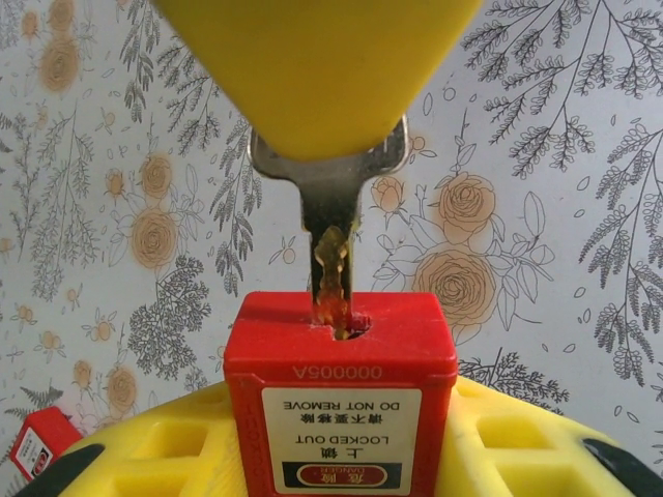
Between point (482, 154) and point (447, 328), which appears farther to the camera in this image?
point (482, 154)

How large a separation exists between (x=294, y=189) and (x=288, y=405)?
174 mm

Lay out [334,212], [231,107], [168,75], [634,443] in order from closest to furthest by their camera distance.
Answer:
[334,212]
[634,443]
[231,107]
[168,75]

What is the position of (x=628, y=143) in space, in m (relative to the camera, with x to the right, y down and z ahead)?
(0.125, -0.045, 0.170)

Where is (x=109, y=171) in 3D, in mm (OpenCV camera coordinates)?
(-162, -56, 287)

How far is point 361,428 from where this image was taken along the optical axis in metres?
0.069

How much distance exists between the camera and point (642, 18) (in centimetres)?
17.0

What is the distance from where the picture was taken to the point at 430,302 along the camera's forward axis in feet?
0.247

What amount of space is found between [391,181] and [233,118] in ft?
0.360

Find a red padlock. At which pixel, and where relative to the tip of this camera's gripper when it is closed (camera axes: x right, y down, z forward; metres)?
[343, 384], offset (0.000, -0.013, -0.029)

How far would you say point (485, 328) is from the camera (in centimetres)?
18.9

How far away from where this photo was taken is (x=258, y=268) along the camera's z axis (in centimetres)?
23.7

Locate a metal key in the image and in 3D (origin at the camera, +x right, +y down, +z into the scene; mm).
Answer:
(332, 243), at (0, -1, 65)

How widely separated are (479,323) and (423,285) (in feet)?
0.103

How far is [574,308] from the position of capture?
6.89 inches

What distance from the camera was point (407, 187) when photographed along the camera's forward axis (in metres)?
0.205

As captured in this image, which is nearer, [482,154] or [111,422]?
[482,154]

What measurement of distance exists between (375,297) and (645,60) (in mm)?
178

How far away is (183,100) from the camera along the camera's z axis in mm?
264
